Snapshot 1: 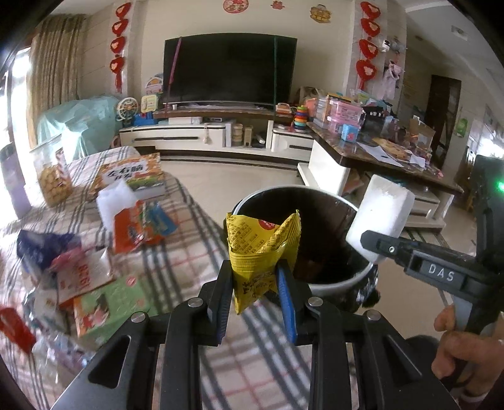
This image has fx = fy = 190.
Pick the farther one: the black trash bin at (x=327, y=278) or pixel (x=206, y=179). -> Pixel (x=206, y=179).
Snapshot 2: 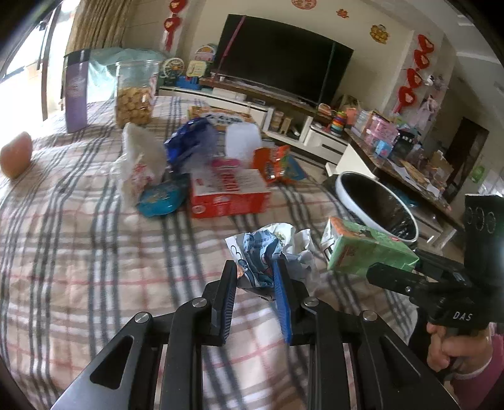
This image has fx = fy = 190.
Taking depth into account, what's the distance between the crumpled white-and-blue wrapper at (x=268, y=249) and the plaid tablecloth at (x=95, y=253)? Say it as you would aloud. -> Sixteen centimetres.
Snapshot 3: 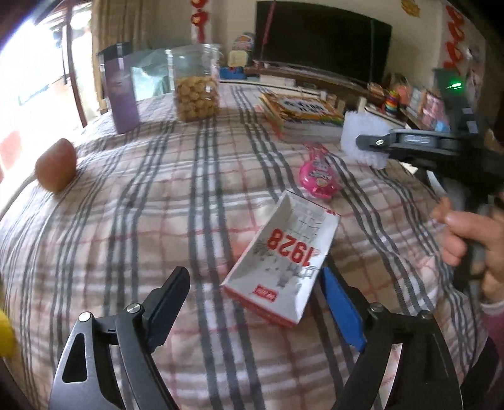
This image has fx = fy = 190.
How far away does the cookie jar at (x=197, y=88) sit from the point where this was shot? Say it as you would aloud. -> Twenty-eight centimetres.
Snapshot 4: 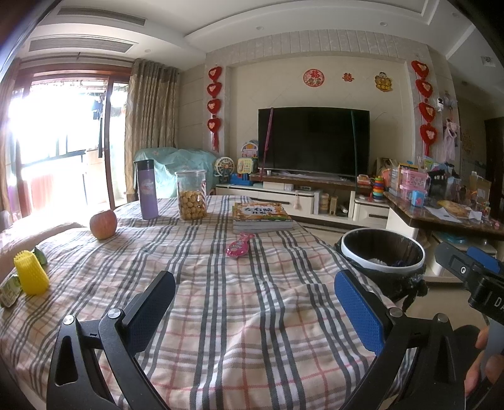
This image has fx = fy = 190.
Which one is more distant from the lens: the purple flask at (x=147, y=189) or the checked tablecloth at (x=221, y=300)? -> The purple flask.
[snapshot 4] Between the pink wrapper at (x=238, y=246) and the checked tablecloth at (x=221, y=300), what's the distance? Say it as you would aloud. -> Thirteen centimetres.
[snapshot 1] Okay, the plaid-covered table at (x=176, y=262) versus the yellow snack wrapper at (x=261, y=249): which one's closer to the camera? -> The yellow snack wrapper.
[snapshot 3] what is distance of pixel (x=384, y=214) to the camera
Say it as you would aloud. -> Eighteen centimetres.
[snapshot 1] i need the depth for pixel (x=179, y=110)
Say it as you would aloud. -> One hundred forty-seven centimetres.
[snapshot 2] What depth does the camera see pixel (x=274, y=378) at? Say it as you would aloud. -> Eleven centimetres.
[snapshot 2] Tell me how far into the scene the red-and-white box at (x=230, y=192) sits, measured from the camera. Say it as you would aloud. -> Twenty centimetres.
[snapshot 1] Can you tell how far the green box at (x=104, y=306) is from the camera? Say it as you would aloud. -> Thirteen centimetres.
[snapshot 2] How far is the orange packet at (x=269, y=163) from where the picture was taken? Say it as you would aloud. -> Twenty-seven centimetres.
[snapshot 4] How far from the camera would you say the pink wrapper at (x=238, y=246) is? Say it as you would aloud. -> Thirty-eight centimetres.
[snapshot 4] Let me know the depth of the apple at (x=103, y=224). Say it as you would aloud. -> Forty-two centimetres.
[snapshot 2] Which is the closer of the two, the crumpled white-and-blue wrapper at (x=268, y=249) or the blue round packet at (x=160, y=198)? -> The crumpled white-and-blue wrapper.
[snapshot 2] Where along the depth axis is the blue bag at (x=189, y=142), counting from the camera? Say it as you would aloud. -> Seventeen centimetres.
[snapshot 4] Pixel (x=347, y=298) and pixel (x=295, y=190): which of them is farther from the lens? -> Pixel (x=295, y=190).
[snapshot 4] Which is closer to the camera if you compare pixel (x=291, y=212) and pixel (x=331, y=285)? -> Pixel (x=331, y=285).
